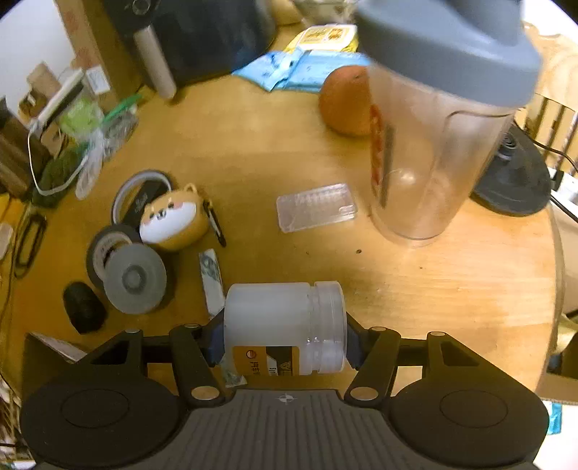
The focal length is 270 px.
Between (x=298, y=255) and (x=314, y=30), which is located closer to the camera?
(x=298, y=255)

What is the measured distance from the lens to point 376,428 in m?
0.045

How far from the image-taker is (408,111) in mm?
98

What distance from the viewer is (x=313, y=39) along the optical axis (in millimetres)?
322

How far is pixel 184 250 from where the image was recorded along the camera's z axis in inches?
9.94

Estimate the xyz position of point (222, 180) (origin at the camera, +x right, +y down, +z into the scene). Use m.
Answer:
(-0.068, -0.076, 0.280)

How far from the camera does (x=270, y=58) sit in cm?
34.5

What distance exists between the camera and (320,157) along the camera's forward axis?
26.5 cm

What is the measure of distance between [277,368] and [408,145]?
0.409ft

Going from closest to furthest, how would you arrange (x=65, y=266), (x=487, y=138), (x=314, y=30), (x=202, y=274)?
(x=487, y=138) < (x=202, y=274) < (x=65, y=266) < (x=314, y=30)

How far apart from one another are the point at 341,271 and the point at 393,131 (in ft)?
0.399

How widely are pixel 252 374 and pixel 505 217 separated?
10.12 inches

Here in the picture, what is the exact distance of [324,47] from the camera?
30.9 centimetres

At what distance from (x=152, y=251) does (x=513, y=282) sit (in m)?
0.307

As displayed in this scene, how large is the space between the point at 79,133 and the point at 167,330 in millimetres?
461

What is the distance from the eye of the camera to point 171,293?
0.778 ft

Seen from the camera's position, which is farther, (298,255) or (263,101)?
(263,101)

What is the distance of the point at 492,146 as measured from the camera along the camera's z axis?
3.92 inches

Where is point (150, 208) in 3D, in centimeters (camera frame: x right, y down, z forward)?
(-12.7, -4.0, 23.0)

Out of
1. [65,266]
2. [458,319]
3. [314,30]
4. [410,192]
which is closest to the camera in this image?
[410,192]

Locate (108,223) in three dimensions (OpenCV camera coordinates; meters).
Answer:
(-0.230, -0.036, 0.299)

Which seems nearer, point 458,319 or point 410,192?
point 410,192

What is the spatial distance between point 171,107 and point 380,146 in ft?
1.283
